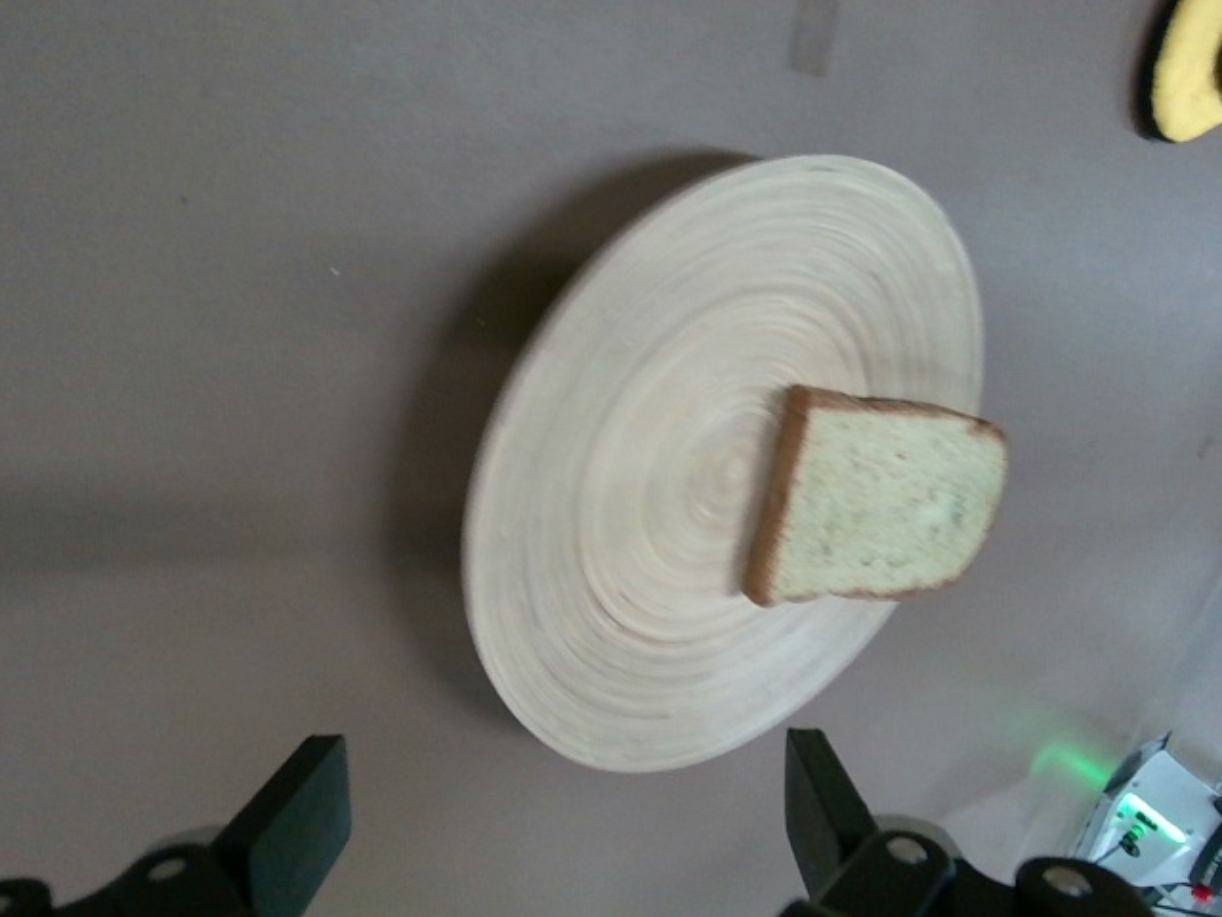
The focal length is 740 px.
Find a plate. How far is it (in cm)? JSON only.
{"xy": [631, 574], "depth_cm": 35.3}
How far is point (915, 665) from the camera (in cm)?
58.1
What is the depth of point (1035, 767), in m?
0.845
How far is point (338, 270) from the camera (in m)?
0.245
